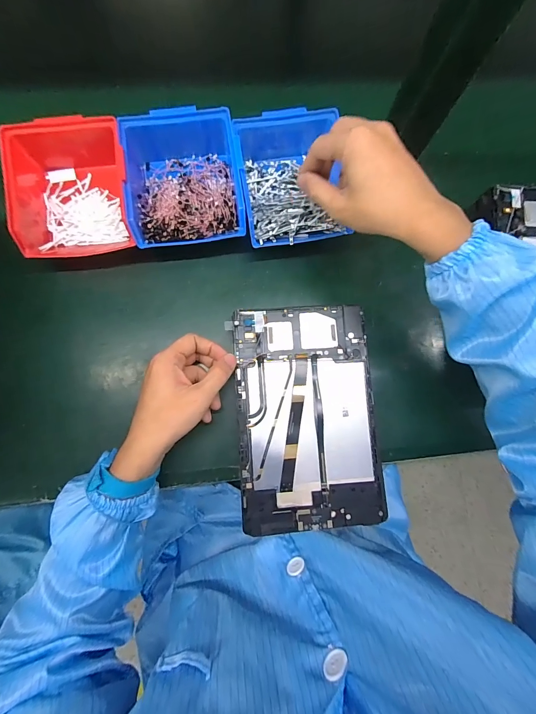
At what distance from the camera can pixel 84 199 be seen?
0.383 m

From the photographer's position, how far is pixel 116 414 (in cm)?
37.2

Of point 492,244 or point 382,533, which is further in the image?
point 382,533

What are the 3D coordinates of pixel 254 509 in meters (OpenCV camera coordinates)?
(-0.014, 0.160, 0.338)

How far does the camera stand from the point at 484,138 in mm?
650

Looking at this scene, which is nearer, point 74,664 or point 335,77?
point 74,664

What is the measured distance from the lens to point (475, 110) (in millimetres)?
652

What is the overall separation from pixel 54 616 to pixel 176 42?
4.068 ft

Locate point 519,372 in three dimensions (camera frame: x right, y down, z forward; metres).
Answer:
(0.195, 0.012, 0.250)

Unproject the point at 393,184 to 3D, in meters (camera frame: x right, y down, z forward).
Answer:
(0.099, -0.136, 0.254)

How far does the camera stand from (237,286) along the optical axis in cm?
39.6

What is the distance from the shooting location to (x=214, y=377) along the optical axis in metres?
0.318

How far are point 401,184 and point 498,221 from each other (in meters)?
0.197

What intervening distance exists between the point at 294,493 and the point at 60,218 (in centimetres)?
41.6

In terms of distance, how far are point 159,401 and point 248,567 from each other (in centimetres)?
22.0

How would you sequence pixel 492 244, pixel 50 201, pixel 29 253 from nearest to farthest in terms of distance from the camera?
pixel 492 244 < pixel 29 253 < pixel 50 201

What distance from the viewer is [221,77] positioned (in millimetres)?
940

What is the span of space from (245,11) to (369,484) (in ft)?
3.822

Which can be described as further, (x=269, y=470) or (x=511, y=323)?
(x=269, y=470)

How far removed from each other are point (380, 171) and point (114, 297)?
12.24 inches

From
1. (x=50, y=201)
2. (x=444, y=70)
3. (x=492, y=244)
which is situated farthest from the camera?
(x=50, y=201)

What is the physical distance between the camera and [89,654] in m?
0.298

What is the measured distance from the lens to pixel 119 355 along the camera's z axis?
1.234ft
